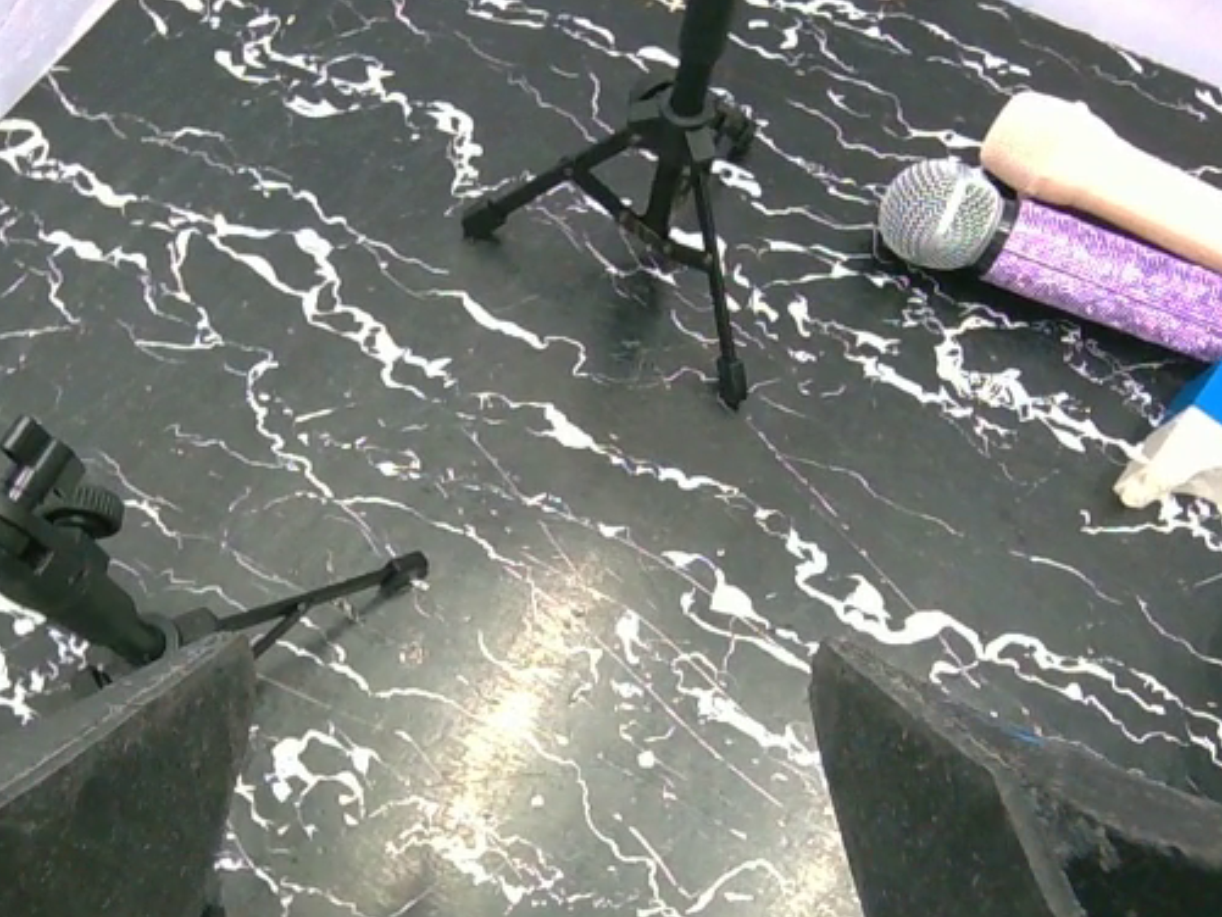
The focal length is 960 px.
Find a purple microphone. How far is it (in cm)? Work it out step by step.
Position in the image: (947, 218)
Opposite edges: (1103, 323), (1131, 240)
Span in the image = sqrt((1131 - 1103)**2 + (323 - 240)**2) = 88 px
True span ~ 4.0 cm
Depth = focal length * true span / span in the image = 960 * 4.0 / 88 = 43.6 cm
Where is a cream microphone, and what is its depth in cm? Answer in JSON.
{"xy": [1052, 147], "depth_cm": 47.9}
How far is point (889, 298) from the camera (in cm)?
48.7
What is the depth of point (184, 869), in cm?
12.1
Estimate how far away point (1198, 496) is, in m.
0.46
